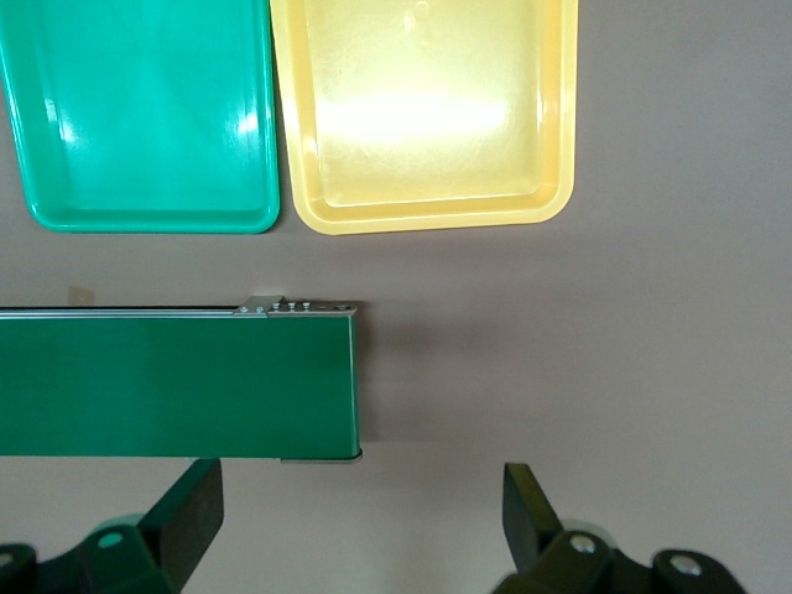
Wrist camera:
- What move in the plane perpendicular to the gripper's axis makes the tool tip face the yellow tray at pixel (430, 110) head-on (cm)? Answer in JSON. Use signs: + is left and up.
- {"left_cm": -4.3, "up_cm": 20.4}
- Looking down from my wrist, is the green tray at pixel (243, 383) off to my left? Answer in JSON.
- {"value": true}
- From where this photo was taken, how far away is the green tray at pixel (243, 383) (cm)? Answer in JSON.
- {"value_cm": 46.1}
